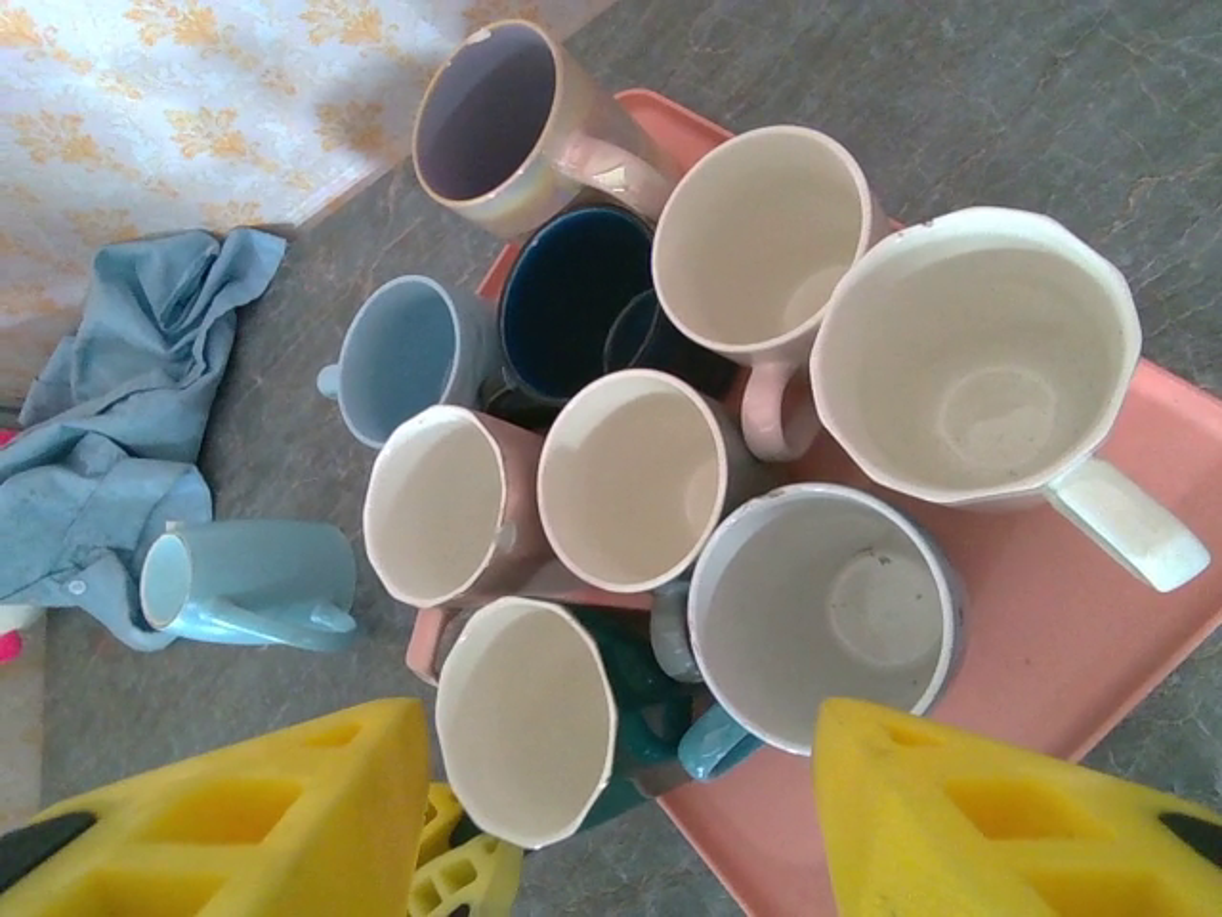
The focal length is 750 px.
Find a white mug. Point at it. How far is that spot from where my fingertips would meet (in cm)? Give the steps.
Where the fingertips would meet: at (621, 733), depth ≈ 9.3 cm
White mug: at (646, 463), depth ≈ 31.9 cm
Ahead = object depth − fingertip depth = 31.9 − 9.3 = 22.6 cm
Right of the fingertips ≈ 1.1 cm
Down from the fingertips ≈ -3.1 cm
Distance = √(ahead² + right² + down²) = √(22.6² + 1.1² + (-3.1)²) = 22.8 cm
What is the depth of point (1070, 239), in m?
0.196
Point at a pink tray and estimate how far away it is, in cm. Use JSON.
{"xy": [1072, 640], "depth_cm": 27.6}
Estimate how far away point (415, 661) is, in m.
0.317
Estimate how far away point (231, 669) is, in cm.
56.0
